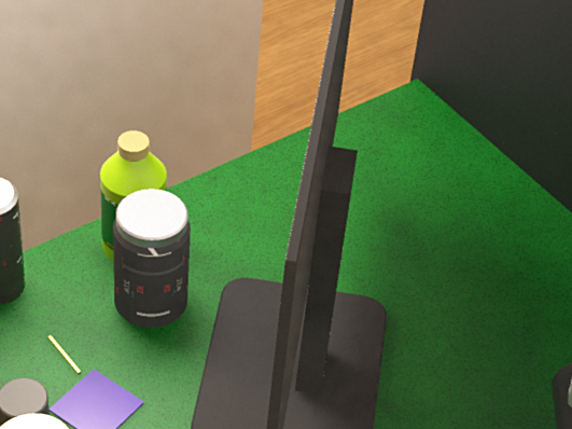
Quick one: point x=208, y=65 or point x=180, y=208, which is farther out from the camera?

Point x=208, y=65.

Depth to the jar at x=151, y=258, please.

1.37 metres.

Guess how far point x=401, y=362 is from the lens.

1.44 metres.

